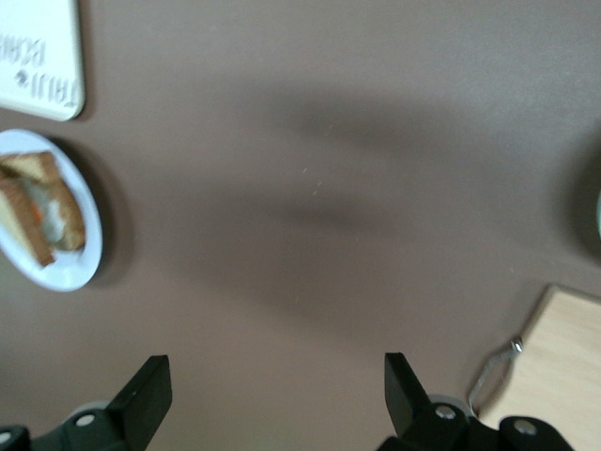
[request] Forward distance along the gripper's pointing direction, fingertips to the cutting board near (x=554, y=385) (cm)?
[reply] 15 centimetres
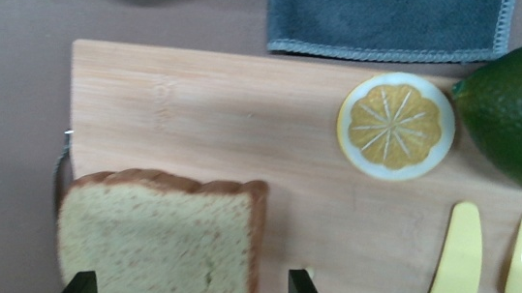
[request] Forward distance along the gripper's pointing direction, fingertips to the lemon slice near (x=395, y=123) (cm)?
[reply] 4 centimetres
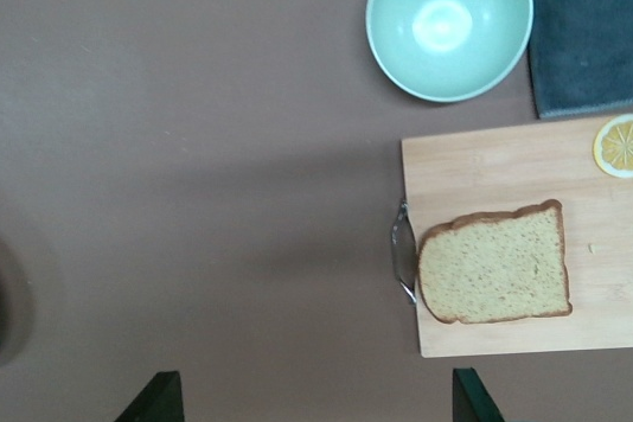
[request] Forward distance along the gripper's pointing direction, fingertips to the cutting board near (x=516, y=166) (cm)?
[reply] 28 centimetres
